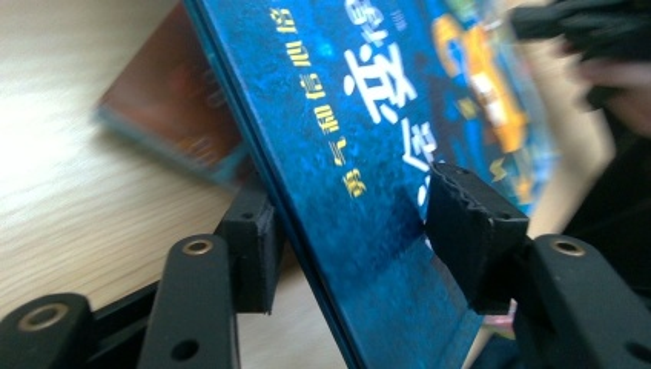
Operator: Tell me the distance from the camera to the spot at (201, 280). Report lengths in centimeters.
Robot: ~6.0 cm
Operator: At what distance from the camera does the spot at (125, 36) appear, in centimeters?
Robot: ~13.5 cm
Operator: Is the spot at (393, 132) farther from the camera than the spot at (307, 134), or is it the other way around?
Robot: The spot at (393, 132)
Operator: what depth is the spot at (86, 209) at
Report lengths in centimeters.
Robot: ~11.6 cm
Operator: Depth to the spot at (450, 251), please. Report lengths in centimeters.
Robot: ~9.2 cm
